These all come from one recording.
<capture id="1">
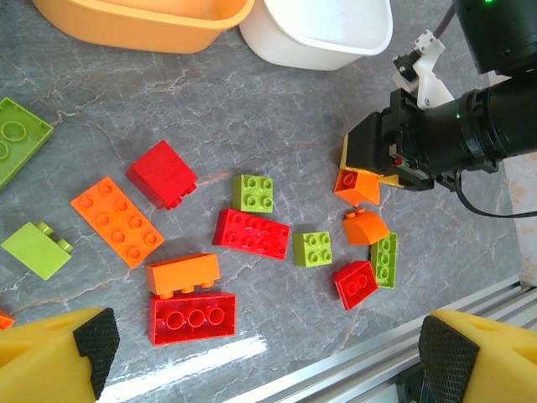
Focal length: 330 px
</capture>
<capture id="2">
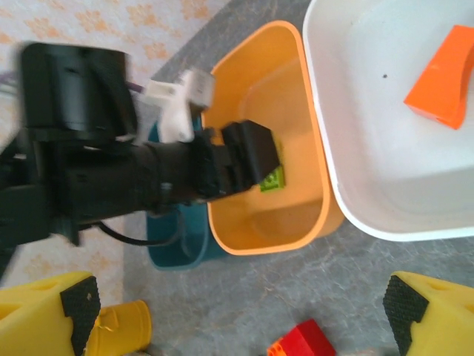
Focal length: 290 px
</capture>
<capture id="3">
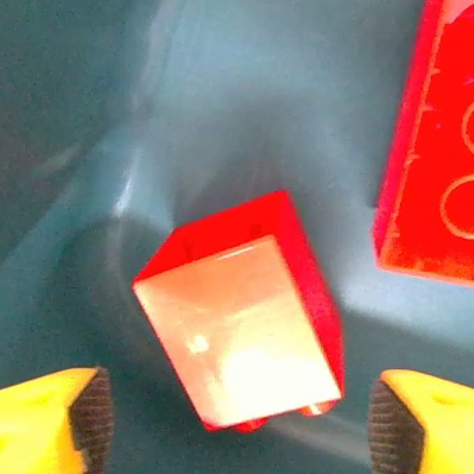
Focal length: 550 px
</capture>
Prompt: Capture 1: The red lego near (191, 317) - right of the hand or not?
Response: No.

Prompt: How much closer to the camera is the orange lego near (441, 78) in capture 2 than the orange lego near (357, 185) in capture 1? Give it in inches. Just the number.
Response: 4.7

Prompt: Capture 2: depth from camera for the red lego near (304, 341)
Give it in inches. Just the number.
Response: 11.0

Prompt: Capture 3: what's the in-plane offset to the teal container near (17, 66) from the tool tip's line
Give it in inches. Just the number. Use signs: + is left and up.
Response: [1.4, 2.1]

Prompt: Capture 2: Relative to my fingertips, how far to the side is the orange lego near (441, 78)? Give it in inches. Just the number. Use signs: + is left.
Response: -6.0

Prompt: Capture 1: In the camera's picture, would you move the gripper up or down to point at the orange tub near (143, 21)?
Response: up

